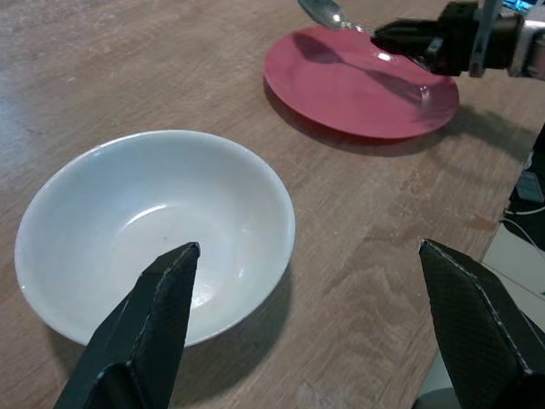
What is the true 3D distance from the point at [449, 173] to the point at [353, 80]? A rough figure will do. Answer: ~143 millimeters
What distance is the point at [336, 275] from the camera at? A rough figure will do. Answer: ~246 millimeters
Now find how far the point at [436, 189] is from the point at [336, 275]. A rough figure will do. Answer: ~130 millimeters
